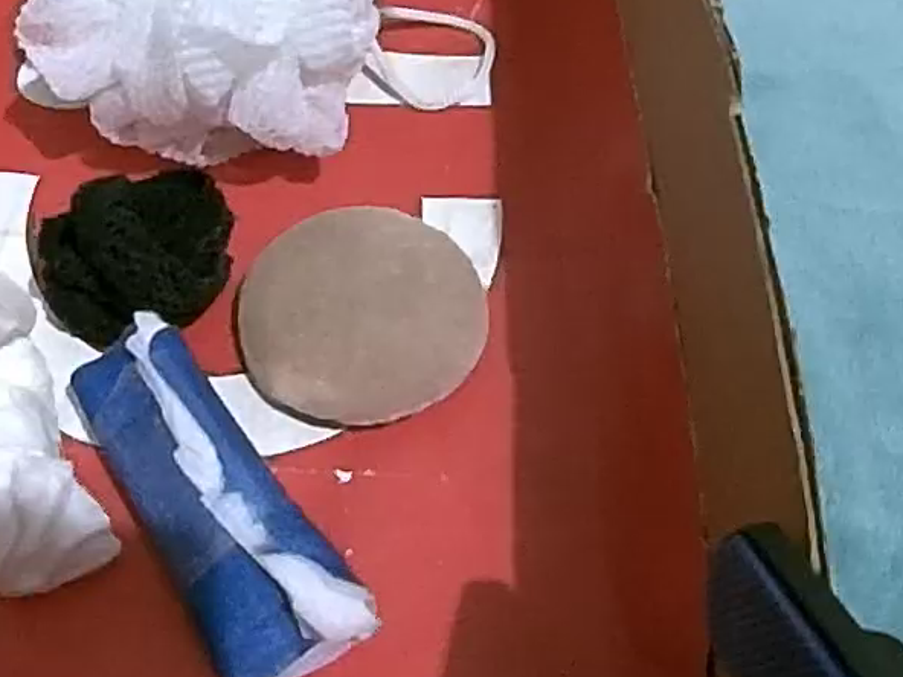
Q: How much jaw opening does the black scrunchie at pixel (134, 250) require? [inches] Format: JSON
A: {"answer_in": 1.2}
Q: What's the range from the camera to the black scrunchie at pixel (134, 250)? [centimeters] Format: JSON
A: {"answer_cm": 18.5}
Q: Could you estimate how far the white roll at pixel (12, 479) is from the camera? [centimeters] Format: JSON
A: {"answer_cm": 16.3}
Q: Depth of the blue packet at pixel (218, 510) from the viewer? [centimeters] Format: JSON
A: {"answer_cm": 16.3}
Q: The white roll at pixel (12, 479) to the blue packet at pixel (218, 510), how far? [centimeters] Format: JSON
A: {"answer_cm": 3.9}
